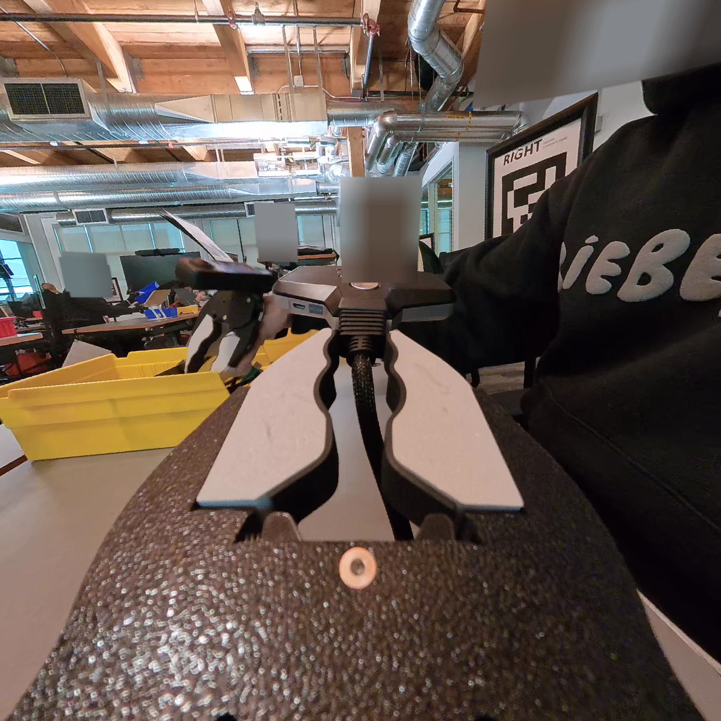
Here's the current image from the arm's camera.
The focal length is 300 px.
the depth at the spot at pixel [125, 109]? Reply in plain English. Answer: 290.1 cm or so.
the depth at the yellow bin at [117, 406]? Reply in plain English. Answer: 37.7 cm or so.
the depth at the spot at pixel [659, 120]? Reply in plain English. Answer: 25.0 cm or so.
